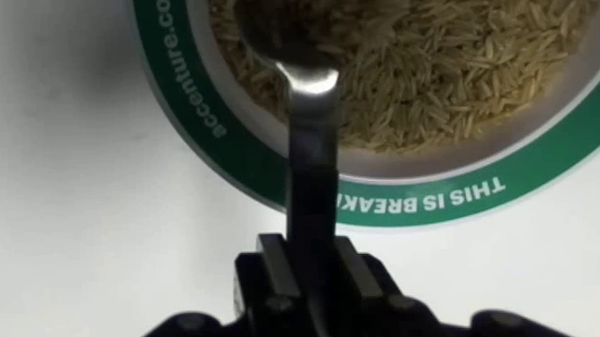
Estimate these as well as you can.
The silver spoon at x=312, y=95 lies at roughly 154 mm from the camera.
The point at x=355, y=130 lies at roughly 214 mm from the camera.
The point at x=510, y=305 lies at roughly 288 mm from the camera.
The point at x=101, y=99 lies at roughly 236 mm from the camera.
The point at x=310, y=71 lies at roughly 154 mm from the camera.
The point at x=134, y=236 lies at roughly 260 mm from the camera.
